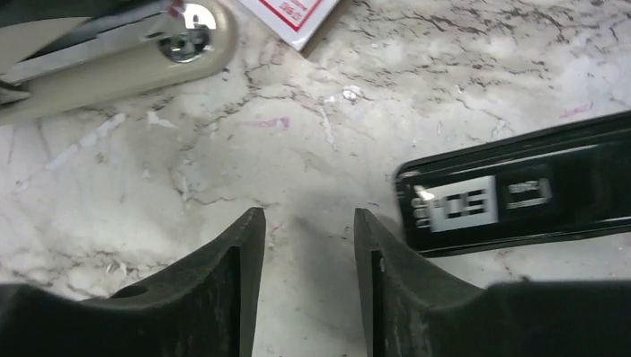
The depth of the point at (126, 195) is 19.9 cm.
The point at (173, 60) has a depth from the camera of 17.7 cm.
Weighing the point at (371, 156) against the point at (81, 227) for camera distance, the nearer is the point at (371, 156).
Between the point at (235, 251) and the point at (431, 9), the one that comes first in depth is the point at (235, 251).
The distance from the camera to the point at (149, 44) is 17.6 cm.
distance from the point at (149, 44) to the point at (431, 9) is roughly 12.4 cm
